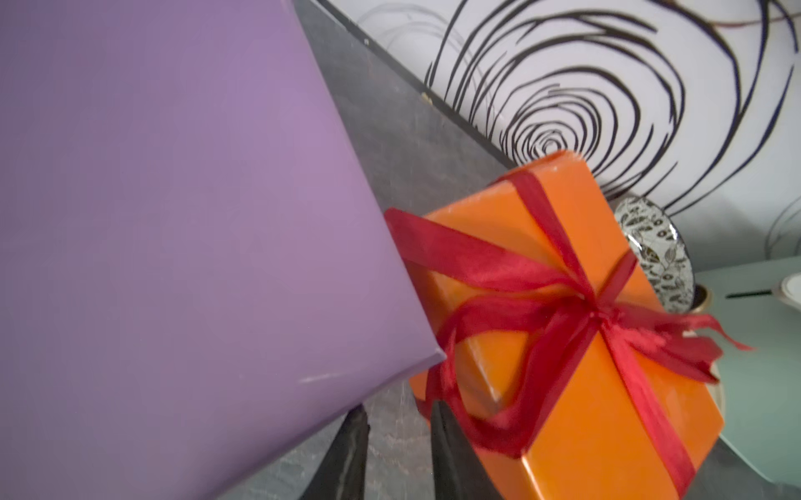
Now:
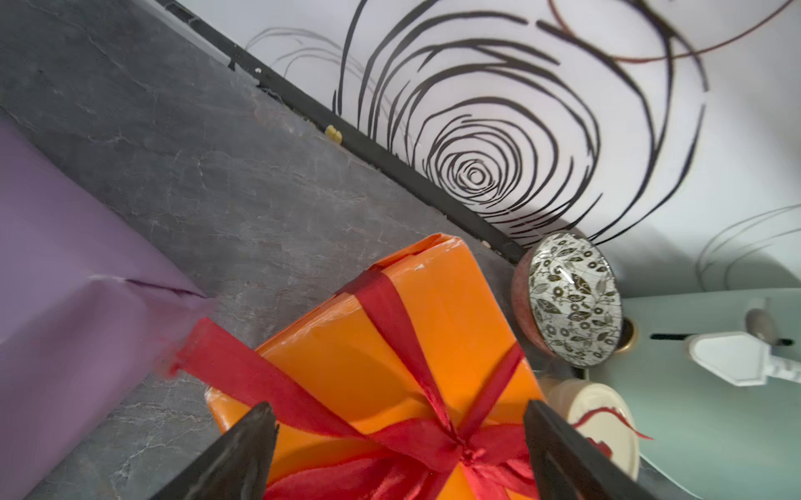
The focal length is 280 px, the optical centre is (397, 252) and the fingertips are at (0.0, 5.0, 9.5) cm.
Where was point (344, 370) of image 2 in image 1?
[507, 235]
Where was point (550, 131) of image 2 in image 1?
[636, 98]
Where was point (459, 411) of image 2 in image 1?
[594, 288]
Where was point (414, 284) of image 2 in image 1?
[552, 182]
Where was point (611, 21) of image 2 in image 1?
out of view
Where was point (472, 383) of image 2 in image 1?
[601, 271]
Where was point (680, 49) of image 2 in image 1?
[776, 13]
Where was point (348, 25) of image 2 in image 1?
[459, 2]
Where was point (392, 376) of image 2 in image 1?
[542, 249]
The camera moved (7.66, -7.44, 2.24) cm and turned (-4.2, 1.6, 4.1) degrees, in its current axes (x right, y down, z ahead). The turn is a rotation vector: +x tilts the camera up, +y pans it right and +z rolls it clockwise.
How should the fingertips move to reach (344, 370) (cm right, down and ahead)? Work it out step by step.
In image 1: (507, 235)
Lens distortion: small
Without the rotation = (507, 235) rotated by (4.2, -1.6, -4.1) degrees = (497, 207)
Disparity in y = 207 − 370 = -163 px
Pixels from centre = 207 − 252 = -45 px
Depth = (focal length × move down − pixels from centre × move ahead) ÷ disparity = (280 × (-7.44) − (-45) × 2.24) ÷ (-163) = (-2083.2 − (-100.8)) ÷ (-163) = -1982.4 ÷ (-163) = 12.2 cm
Right of the camera ≈ -2.3 cm
Down from the camera ≈ 4.8 cm
Offset = (right, down, depth) − fingertips = (-2.3, 4.8, 12.2) − (0.0, 5.0, 9.5) = (-2.3, -0.2, 2.7) cm
Would the fingertips close on that exact spot? no
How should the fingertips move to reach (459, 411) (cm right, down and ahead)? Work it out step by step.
In image 1: (594, 288)
Lens distortion: small
Without the rotation = (594, 288) rotated by (4.2, -1.6, -4.1) degrees = (583, 253)
Disparity in y = 253 − 411 = -158 px
Pixels from centre = 253 − 252 = 1 px
Depth = (focal length × move down − pixels from centre × move ahead) ÷ disparity = (280 × (-7.44) − 1 × 2.24) ÷ (-158) = (-2083.2 − 2.24) ÷ (-158) = -2085.44 ÷ (-158) = 13.2 cm
Right of the camera ≈ 2.9 cm
Down from the camera ≈ 7.0 cm
Offset = (right, down, depth) − fingertips = (2.9, 7.0, 13.2) − (0.0, 5.0, 9.5) = (2.9, 2.0, 3.7) cm
Would the fingertips close on that exact spot? no
